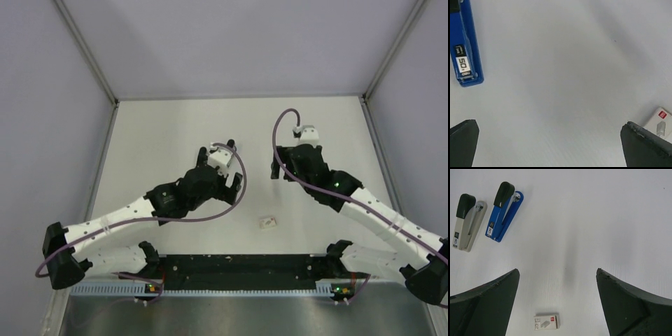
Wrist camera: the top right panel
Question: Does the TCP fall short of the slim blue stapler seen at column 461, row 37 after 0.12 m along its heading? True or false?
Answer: True

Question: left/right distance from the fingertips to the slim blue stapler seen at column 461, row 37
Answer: Left: 108 mm

